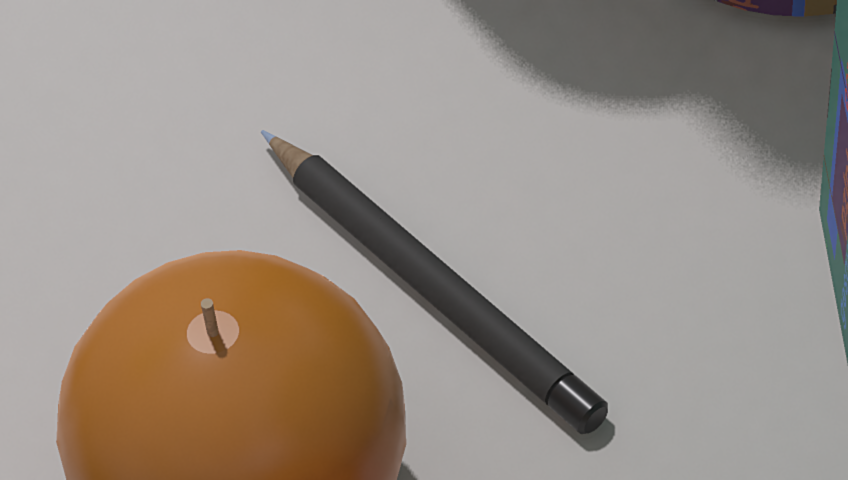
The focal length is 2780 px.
How far does the camera sit from point x=240, y=42?

71.7 cm.

How far does the camera sit from the pen at x=443, y=288?

65.5 cm.

Pick the nearer of point x=725, y=286 and point x=118, y=415.

Point x=118, y=415.

How far from the camera would you say point x=617, y=324 is?

65.7 cm.

the depth at point x=296, y=407?

57.1 cm.

Measure point x=725, y=286 to point x=398, y=405, straight line.

10.5 cm.

Give the 3D distance separating the pen at x=443, y=288 and point x=296, y=407.

9.2 cm.

